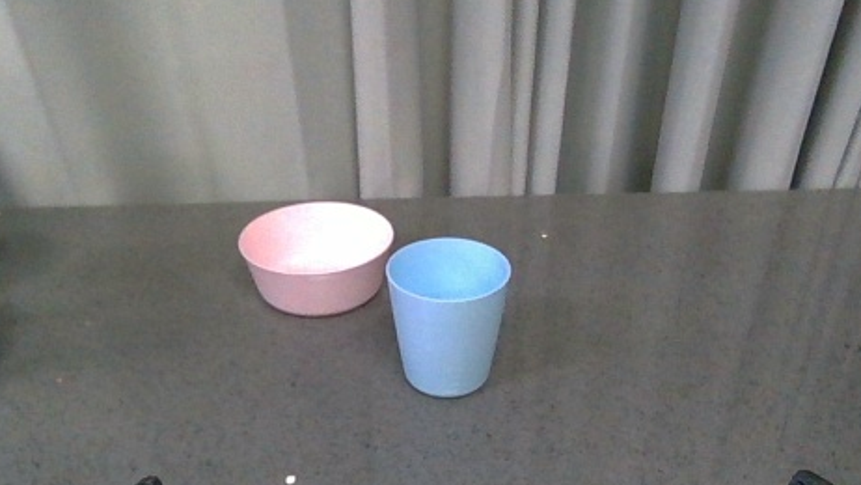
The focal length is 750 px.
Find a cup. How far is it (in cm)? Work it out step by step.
Location: (446, 282)
Endpoints: (448, 237), (448, 396)
Size in pixels = 396 − 237 = 159 px
True size ≈ 10.5 cm
Distance from the camera = focal length × true size / size in pixels = 750 × 10.5 / 159 = 49.5 cm
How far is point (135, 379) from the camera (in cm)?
49.9
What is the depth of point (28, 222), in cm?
69.9
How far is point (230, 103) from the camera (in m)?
0.698
